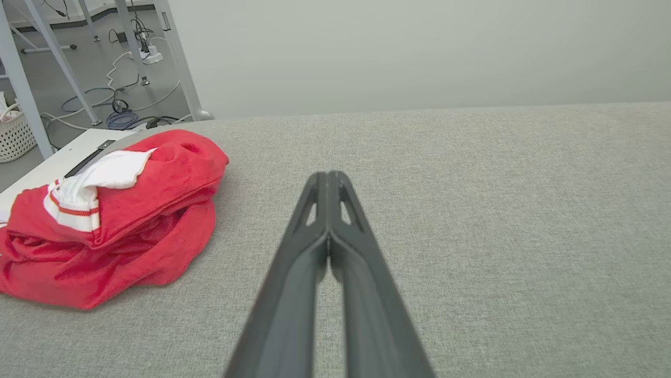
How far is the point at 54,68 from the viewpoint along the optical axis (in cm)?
172.8

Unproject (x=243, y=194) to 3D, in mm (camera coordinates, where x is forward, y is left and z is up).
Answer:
(327, 92, -5)

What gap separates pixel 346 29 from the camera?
1.970 feet

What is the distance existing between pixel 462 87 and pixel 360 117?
1.120 ft

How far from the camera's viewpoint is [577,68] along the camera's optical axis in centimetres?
65.2

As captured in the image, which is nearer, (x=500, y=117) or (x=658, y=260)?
(x=658, y=260)

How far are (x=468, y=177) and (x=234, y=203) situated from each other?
226 millimetres

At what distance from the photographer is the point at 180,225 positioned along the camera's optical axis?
0.829 feet

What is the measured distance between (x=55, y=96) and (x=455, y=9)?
1746 millimetres

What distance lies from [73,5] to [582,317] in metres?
3.136

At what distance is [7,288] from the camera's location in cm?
24.3

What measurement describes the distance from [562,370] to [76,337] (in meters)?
0.321

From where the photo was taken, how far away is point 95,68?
5.490 ft

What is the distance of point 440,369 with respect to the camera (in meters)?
0.212

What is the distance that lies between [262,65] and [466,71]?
406 mm

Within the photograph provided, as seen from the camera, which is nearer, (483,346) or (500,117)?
(483,346)

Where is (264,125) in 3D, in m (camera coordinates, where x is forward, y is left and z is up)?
(0.443, 0.097, 0.086)

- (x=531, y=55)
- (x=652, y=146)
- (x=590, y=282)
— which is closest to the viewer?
(x=590, y=282)

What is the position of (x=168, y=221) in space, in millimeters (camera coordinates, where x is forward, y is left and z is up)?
(254, 130, -25)

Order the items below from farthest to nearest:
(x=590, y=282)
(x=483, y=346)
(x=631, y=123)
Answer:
(x=631, y=123)
(x=590, y=282)
(x=483, y=346)

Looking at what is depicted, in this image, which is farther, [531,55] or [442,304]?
[531,55]

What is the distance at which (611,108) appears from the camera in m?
0.447

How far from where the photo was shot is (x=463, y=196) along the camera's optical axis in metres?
0.310
